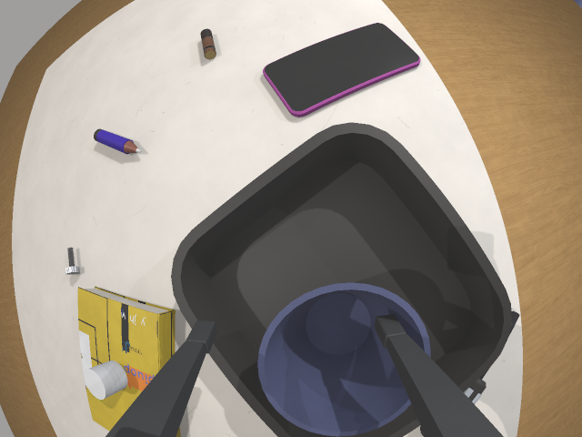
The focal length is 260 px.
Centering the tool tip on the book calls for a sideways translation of sixteen centimetres to the left.
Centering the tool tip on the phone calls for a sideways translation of four centimetres to the right.
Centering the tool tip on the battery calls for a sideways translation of ten centimetres to the left.
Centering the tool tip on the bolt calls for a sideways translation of twenty-six centimetres to the left.
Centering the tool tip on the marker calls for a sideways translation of twenty centimetres to the left.
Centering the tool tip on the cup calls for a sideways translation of three centimetres to the right.
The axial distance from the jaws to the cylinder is two centimetres.
